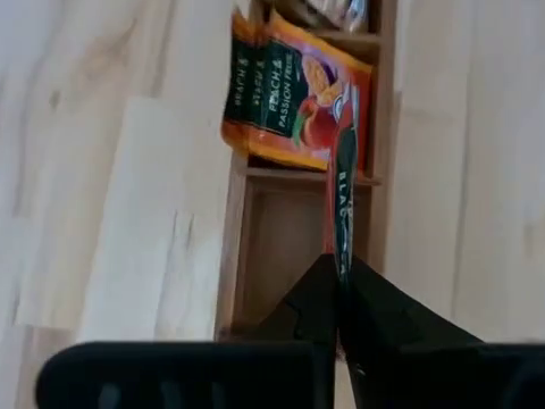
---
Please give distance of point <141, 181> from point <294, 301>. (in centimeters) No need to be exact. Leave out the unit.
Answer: 19
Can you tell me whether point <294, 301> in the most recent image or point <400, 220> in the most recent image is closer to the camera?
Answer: point <294, 301> in the most recent image
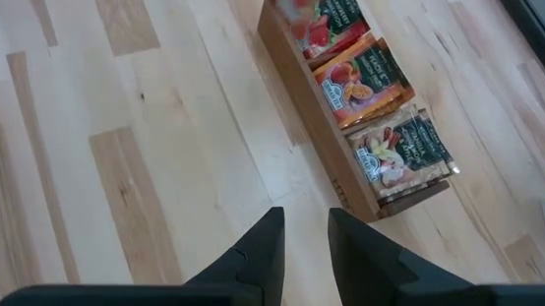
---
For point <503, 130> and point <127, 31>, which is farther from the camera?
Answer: point <503, 130>
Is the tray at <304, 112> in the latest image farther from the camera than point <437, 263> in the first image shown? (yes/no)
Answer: yes
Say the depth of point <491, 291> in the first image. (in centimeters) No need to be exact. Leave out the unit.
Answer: 21
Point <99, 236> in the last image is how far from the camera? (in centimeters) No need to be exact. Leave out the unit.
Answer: 26
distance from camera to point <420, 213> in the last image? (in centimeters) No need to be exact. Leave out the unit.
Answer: 33
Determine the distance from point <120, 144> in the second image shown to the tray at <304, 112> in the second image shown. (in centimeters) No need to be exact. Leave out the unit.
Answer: 18
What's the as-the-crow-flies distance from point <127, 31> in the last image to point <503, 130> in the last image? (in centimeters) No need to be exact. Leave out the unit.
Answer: 45
